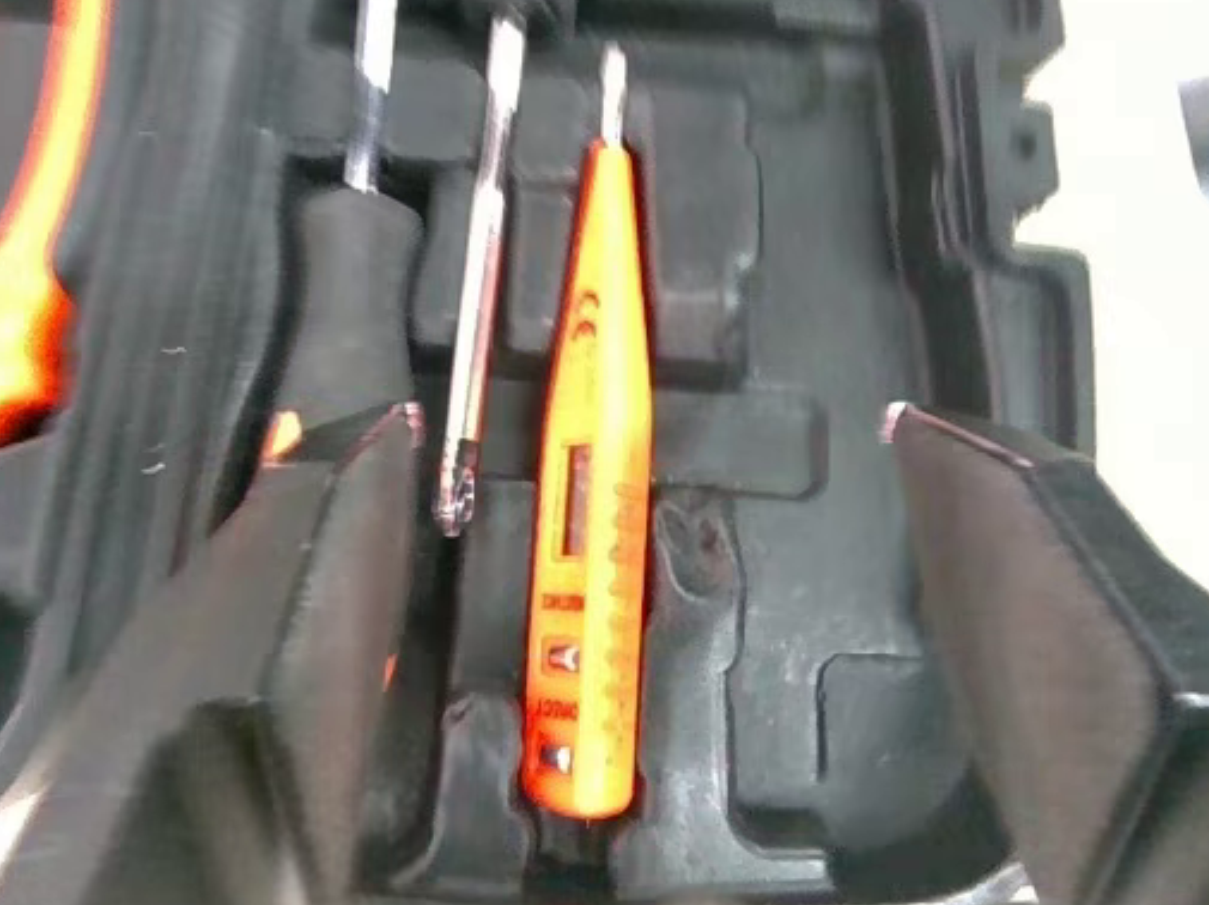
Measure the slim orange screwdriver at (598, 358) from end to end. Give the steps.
Actual size ≈ 13.0 cm
Opposite edges: (575, 817), (615, 50)
Apparent size = √((615 − 575)² + (817 − 50)²) = 768 px
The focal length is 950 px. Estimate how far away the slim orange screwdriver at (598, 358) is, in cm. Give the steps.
Distance from the camera = focal length × actual size ÷ apparent size = 950 × 13.0 ÷ 768 = 16.1 cm
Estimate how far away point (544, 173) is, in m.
0.16
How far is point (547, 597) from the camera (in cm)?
14.2
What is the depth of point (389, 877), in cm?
13.2
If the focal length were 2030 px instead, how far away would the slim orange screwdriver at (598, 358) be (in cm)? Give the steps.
Distance from the camera = focal length × actual size ÷ apparent size = 2030 × 13.0 ÷ 768 = 34.4 cm
